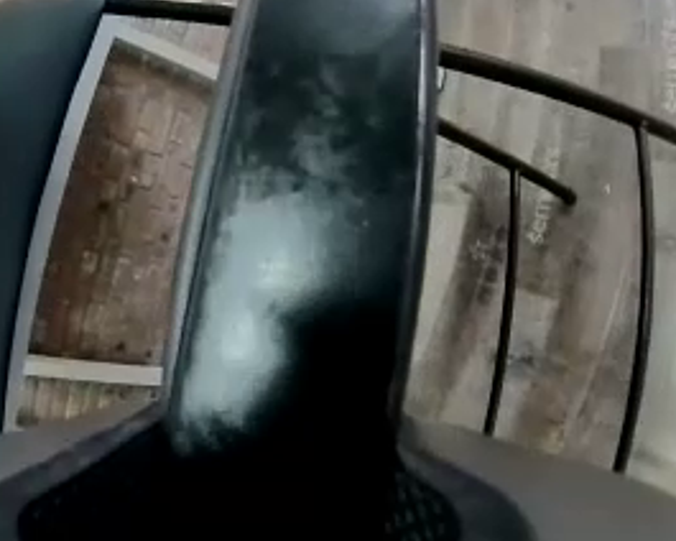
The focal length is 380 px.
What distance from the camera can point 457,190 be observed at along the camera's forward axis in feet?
2.727

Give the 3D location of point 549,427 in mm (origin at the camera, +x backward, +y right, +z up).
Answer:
(-621, 354, -259)

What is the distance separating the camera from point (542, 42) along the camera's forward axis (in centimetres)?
71.2

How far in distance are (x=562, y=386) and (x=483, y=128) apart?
0.519 meters

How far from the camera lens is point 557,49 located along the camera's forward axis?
690 millimetres

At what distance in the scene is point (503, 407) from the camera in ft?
2.235

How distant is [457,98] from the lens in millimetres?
856

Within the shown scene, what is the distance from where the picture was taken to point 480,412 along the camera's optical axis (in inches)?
27.91

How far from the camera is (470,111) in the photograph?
0.826 metres

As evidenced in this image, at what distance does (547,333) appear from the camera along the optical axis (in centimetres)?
65.6

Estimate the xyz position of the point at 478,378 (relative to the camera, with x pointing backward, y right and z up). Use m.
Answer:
(-0.726, 0.261, -0.200)

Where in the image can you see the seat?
[312, 123]

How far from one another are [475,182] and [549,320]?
310 mm
